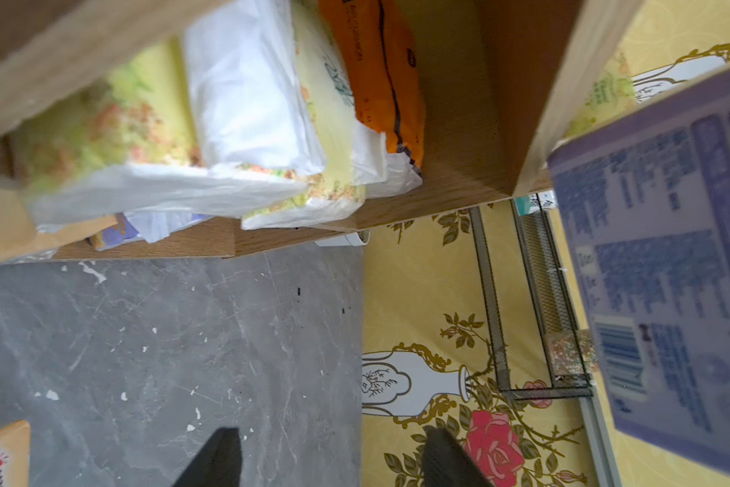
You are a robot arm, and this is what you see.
Is the lavender plastic-wrapped tissue pack located at column 702, row 191 on the gripper's right or left side?
Answer:
Right.
Moving forward 2 centimetres along where it's aimed, does the hand stay short of the lavender plastic-wrapped tissue pack located at column 702, row 191? Write 1 for yes and 0 for no.
Answer:
1
